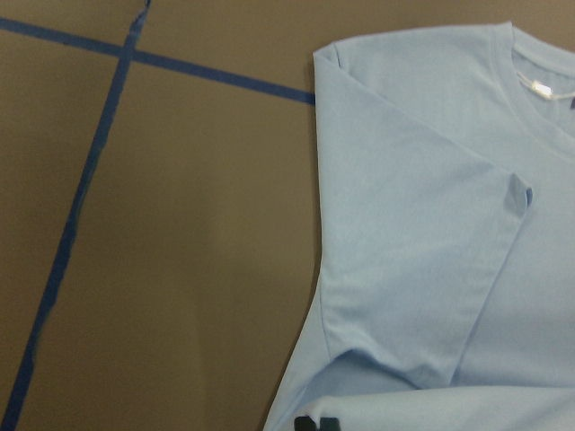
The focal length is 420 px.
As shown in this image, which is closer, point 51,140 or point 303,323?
point 303,323

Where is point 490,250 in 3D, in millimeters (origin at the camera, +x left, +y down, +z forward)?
(-143, 23, 295)

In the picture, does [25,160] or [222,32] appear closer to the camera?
[25,160]

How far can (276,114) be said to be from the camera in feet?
1.04

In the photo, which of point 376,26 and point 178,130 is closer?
point 178,130

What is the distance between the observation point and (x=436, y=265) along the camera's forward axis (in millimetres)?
291

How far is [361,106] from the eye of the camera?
0.32 meters

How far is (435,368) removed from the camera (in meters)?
0.27

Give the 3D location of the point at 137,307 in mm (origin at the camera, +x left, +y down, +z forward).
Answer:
(100, 59, 277)

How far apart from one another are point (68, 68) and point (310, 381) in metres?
0.29

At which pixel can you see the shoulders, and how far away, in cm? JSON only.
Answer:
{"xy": [395, 79], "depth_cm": 32.6}

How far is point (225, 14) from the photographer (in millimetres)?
338

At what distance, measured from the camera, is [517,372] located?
27.6cm

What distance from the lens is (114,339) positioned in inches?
10.68

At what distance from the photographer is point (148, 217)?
292 mm

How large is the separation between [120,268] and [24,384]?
0.299ft

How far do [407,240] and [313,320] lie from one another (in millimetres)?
87

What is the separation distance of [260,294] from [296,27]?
215mm
